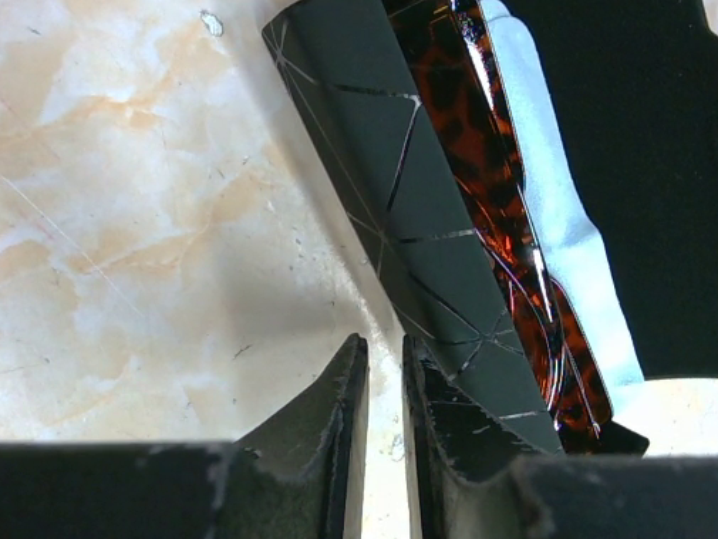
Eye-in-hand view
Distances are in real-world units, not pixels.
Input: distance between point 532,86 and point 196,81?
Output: about 9.1 centimeters
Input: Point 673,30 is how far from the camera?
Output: about 14.4 centimeters
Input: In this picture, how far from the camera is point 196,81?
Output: about 13.2 centimeters
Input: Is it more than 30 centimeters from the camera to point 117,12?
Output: no
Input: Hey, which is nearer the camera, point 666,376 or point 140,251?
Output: point 140,251
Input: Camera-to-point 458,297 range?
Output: about 13.6 centimeters
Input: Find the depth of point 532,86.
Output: about 15.6 centimeters
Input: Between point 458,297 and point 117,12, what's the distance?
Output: about 10.0 centimeters
